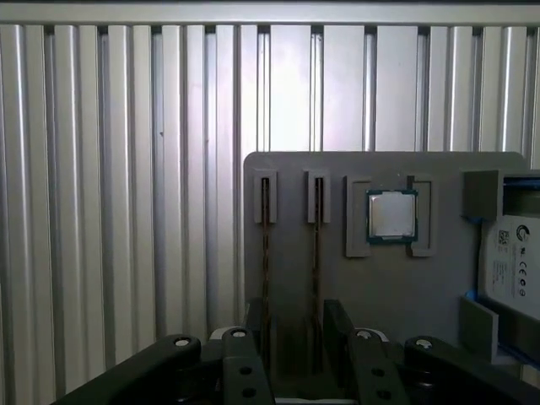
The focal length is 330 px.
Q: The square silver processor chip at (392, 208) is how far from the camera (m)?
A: 0.231 metres
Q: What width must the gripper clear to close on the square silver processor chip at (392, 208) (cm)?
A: 3.4 centimetres
